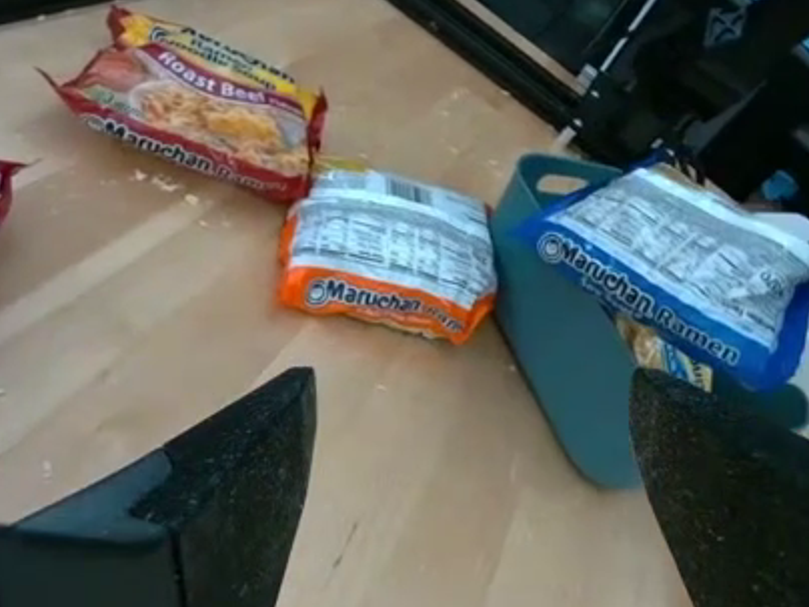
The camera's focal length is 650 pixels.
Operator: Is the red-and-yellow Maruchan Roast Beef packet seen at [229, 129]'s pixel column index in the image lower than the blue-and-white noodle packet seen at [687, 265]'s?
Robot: Yes.
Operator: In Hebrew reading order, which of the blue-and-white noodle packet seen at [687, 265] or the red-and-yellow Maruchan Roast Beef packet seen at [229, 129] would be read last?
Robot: The red-and-yellow Maruchan Roast Beef packet.
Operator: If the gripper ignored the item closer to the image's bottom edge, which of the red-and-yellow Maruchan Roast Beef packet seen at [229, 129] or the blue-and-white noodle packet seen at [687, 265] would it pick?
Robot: The red-and-yellow Maruchan Roast Beef packet.
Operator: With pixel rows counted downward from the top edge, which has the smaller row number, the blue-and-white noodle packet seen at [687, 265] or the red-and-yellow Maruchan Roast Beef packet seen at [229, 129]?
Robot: The red-and-yellow Maruchan Roast Beef packet.
